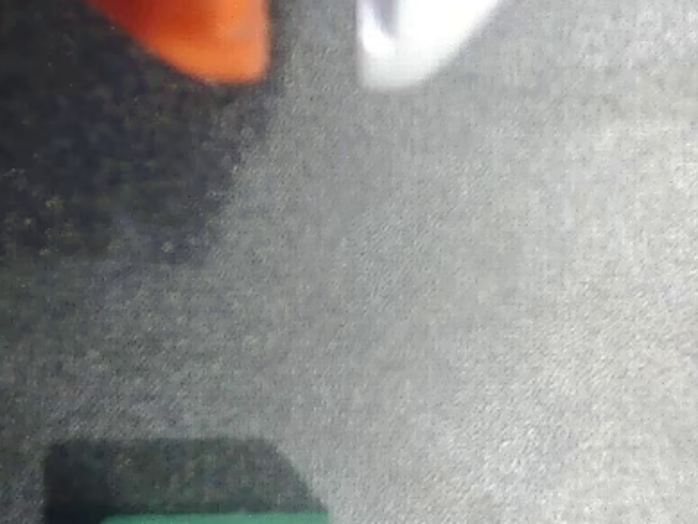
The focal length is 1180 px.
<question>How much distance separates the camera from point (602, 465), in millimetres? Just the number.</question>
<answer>169</answer>
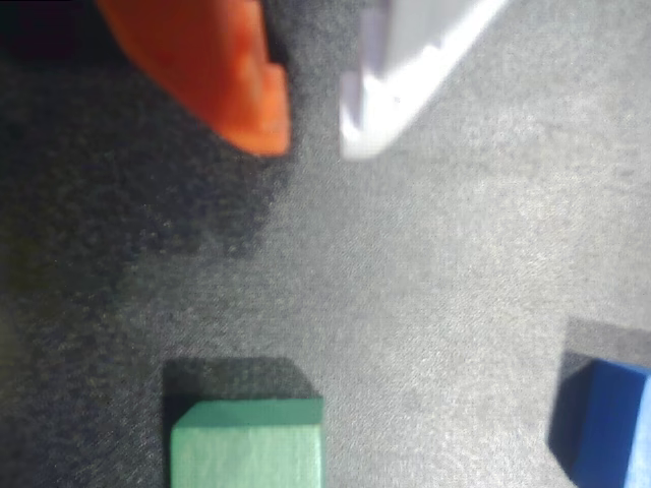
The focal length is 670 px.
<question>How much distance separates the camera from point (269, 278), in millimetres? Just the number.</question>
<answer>160</answer>
